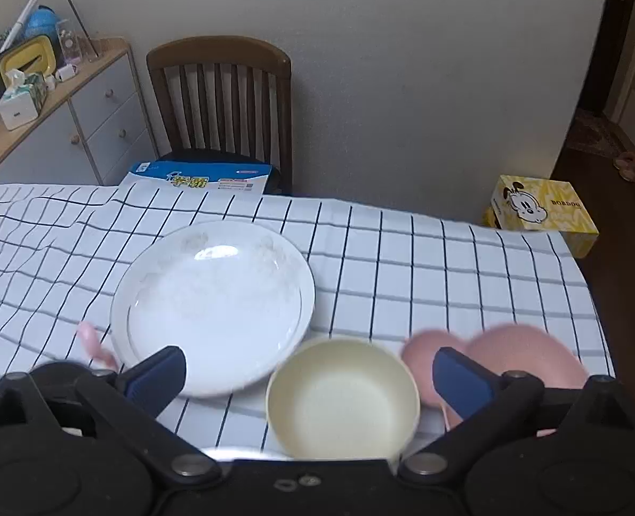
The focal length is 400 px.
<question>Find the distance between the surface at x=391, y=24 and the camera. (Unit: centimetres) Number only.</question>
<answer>84.5</answer>
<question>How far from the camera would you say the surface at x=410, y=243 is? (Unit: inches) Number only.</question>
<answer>17.8</answer>
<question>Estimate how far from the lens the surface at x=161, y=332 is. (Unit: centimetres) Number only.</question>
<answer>37.6</answer>
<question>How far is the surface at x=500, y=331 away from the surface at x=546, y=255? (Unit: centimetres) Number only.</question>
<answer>16.9</answer>
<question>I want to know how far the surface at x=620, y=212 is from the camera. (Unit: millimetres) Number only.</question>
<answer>1604</answer>
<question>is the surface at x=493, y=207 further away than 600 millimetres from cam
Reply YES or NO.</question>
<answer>YES</answer>
